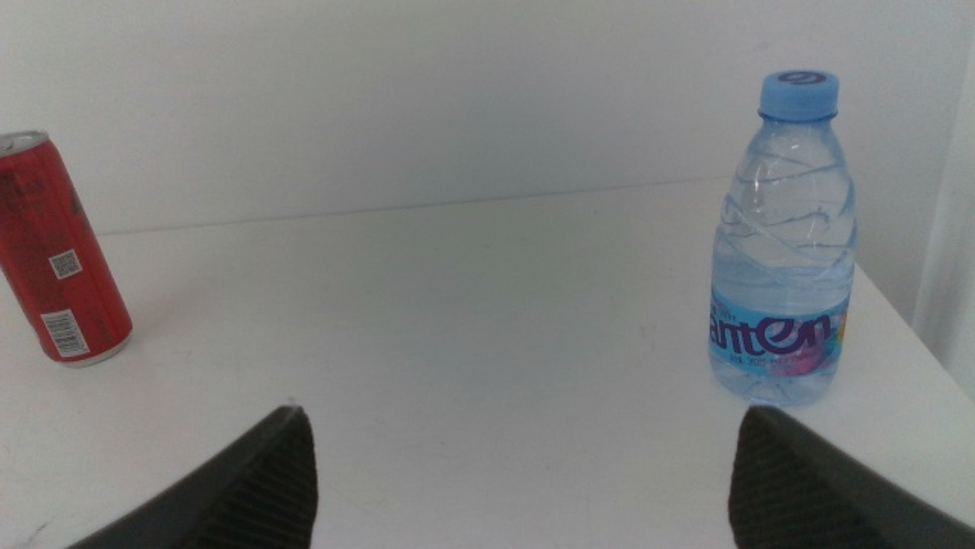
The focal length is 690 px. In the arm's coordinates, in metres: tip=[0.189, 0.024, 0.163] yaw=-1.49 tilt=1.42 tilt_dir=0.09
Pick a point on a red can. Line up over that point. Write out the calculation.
Red can: at (52, 260)
Going straight down, the gripper lands: below the picture
Offset right in the picture ~ -0.282 m
Offset up in the picture ~ 0.286 m
Picture right, in the arm's axes = (cos(yaw), sin(yaw)) = (cos(-1.49), sin(-1.49)) = (0.081, -0.997)
Picture up, in the arm's axes = (-sin(yaw), cos(yaw)) = (0.997, 0.081)
Move = offset right * picture right + offset up * picture up = -0.282 * (0.081, -0.997) + 0.286 * (0.997, 0.081) = (0.262, 0.304) m
Goal = tip + move = (0.189, 0.024) + (0.262, 0.304) = (0.451, 0.328) m
Length of the move = sqrt(0.262**2 + 0.304**2) = 0.401 m
Lined up already (within 0.02 m)? 0.401 >= 0.02, so no
